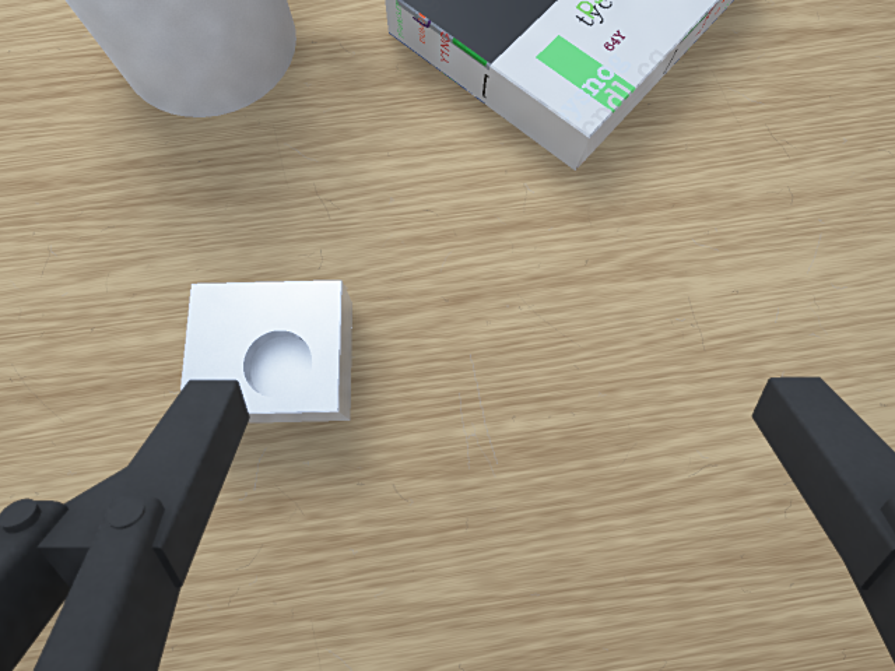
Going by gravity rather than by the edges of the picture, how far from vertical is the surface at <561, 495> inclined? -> 90°
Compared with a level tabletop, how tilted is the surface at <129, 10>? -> 90°
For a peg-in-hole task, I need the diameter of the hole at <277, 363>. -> 1 inch
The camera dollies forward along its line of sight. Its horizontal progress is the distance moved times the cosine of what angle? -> 74°
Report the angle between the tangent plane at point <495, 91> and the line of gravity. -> 0°
